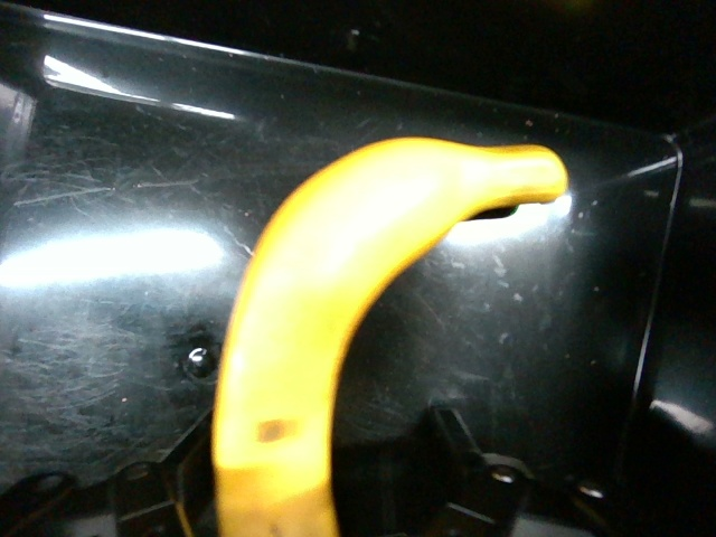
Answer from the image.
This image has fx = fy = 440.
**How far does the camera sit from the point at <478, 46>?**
about 12.9cm

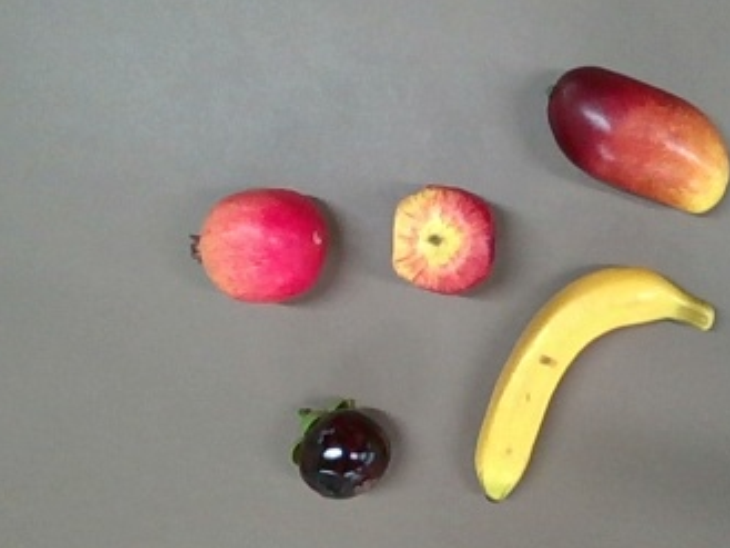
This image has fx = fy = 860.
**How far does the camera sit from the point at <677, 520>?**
about 56.8cm

